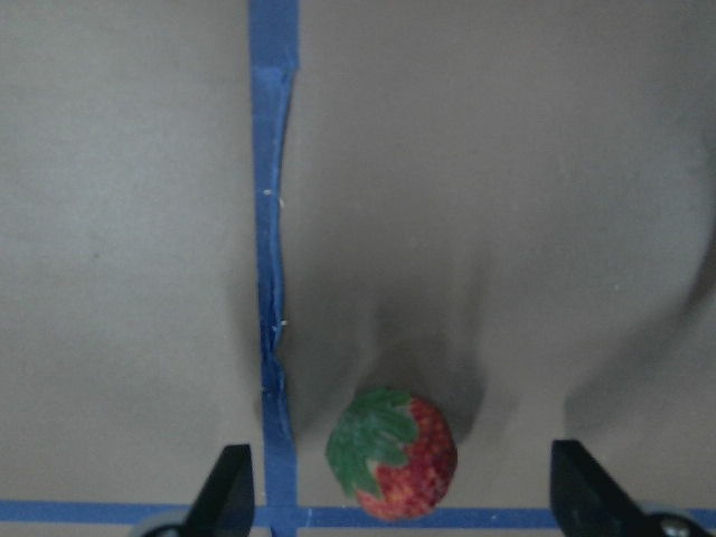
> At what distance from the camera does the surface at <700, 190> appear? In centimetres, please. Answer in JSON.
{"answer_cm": 12.1}
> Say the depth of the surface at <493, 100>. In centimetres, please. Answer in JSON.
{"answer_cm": 11.1}
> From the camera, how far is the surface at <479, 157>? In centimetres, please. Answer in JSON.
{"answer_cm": 11.6}
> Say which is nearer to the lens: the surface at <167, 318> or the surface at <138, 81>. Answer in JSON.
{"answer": "surface at <138, 81>"}
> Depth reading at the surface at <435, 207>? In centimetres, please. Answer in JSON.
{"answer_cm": 12.2}
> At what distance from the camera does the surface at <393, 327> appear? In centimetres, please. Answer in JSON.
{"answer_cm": 13.6}
